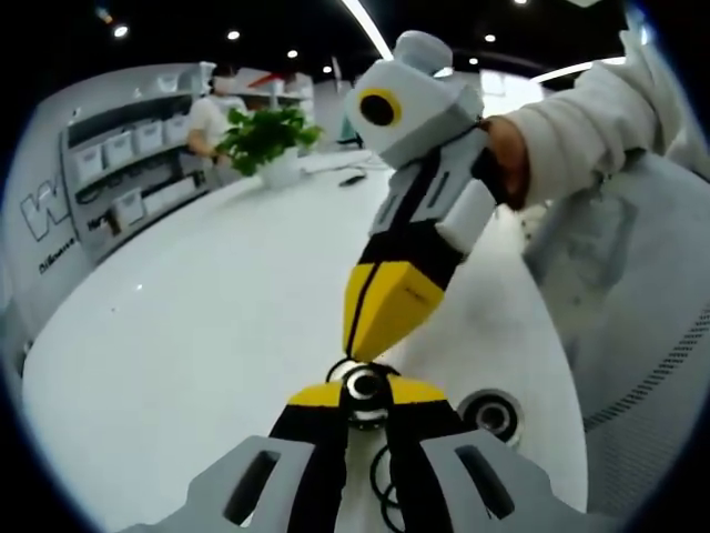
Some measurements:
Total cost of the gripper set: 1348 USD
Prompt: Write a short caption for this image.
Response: Two yellow-tipped grippers meet at a small round part above a white table.

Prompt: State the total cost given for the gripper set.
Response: The total cost given for the gripper set is 1348 USD.

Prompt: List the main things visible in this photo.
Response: A white table, two grippers with yellow tips, round metal-and-black parts, thin black rings, a leafy green plant, shelves with white bins, and people are in view.

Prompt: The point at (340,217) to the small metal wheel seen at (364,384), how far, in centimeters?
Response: 32.1 centimeters.

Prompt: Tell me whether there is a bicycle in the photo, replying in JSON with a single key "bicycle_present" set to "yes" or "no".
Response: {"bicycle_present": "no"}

